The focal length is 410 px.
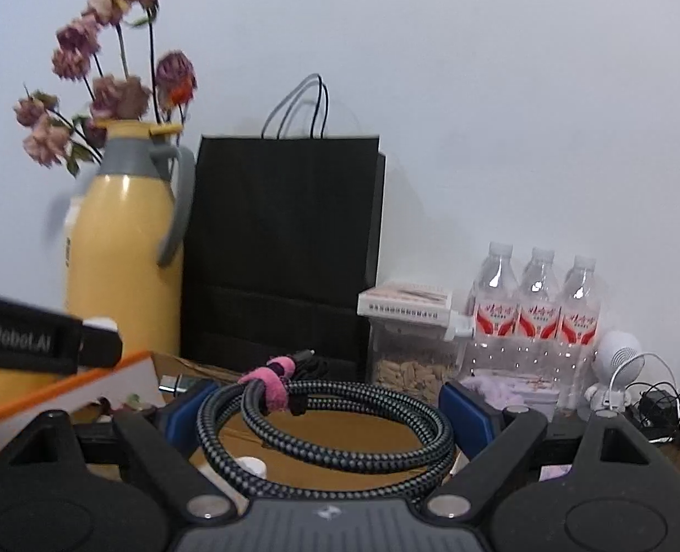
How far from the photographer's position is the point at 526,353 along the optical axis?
48.8 centimetres

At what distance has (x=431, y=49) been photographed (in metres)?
0.533

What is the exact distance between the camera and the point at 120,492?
5.2 centimetres

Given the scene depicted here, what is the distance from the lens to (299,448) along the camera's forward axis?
10.0 cm

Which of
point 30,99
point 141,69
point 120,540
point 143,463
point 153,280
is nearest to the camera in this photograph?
point 120,540

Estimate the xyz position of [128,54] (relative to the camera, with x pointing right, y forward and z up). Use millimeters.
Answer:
(-408, 635, 437)

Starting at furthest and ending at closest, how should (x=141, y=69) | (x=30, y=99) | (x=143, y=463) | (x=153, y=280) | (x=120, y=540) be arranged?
(x=141, y=69) → (x=30, y=99) → (x=153, y=280) → (x=143, y=463) → (x=120, y=540)

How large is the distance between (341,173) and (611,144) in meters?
0.409

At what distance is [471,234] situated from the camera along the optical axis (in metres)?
0.544

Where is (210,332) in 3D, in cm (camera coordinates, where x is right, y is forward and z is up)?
(-16.8, 51.1, -7.3)

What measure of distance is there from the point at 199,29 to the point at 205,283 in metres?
0.465

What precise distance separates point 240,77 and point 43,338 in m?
0.615

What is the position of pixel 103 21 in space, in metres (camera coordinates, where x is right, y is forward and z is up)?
(-0.325, 0.417, 0.359)

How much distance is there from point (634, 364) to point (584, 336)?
0.088 m

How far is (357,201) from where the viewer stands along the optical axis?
45.5 centimetres

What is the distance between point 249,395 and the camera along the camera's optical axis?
123 millimetres

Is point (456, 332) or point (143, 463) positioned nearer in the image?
point (143, 463)

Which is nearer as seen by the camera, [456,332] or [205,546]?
[205,546]

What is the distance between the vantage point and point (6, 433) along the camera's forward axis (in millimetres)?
189

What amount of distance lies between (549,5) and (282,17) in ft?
1.429

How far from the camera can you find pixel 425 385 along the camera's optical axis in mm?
438

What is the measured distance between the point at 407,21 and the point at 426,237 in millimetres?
338

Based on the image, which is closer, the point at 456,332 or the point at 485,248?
the point at 456,332
